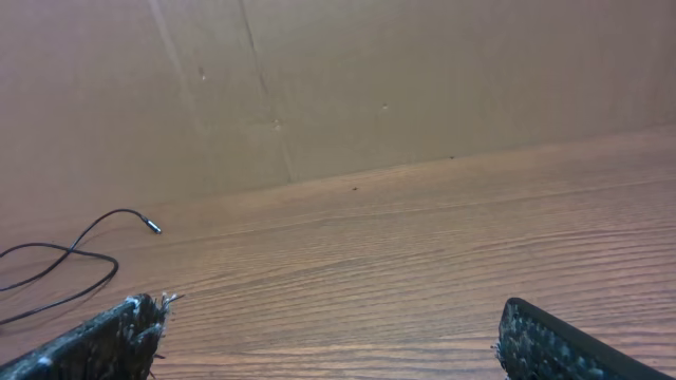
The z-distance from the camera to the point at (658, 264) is 309 mm.
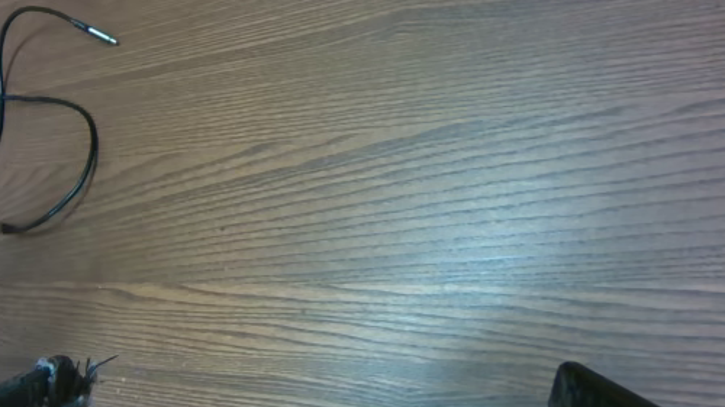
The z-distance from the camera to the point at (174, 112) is 431 mm.
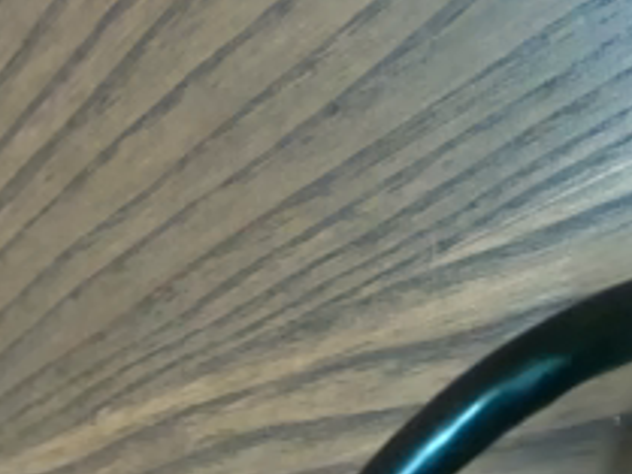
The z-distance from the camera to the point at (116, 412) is 203 mm.
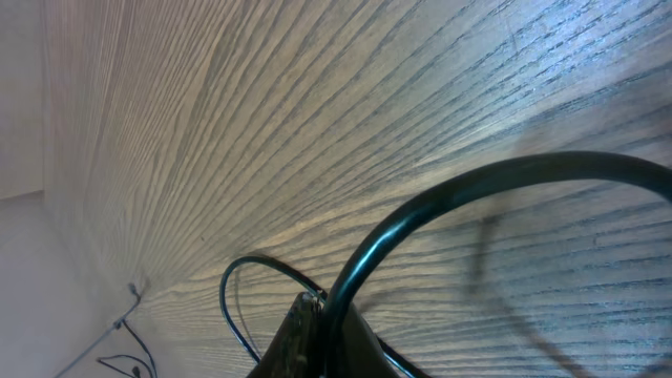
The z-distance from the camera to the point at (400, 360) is 188 mm.
